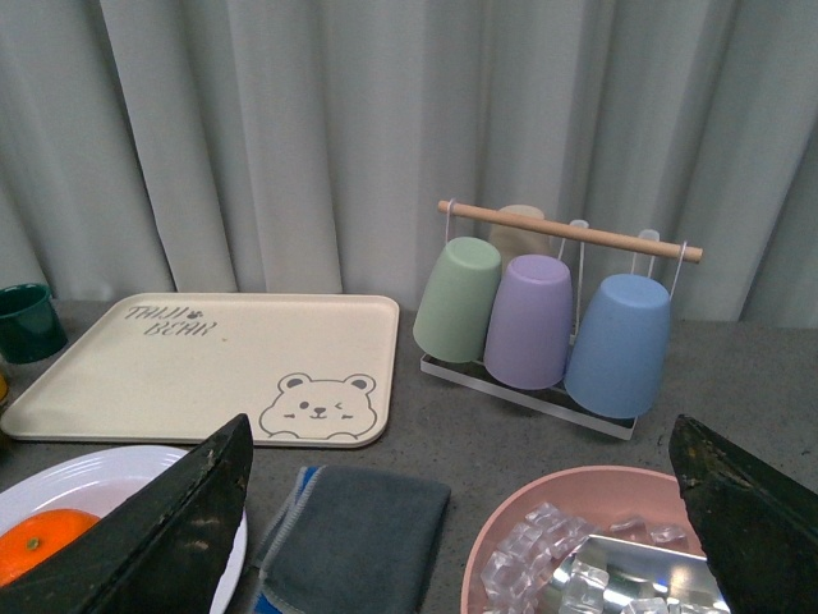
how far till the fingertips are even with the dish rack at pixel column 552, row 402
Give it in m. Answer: 0.314 meters.
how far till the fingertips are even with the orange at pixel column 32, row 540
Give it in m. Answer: 0.134 meters.
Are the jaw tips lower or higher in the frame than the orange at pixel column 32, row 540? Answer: Higher.
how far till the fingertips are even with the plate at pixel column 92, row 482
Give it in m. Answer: 0.214 meters.
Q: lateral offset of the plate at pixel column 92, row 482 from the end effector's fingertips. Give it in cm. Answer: 27.1 centimeters left.
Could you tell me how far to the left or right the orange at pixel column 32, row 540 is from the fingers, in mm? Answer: 254 millimeters left.
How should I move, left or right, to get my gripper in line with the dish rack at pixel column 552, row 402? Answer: Right.
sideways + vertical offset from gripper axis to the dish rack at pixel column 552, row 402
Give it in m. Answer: 0.132 meters right and 0.257 meters down.
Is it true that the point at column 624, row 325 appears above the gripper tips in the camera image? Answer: Yes.
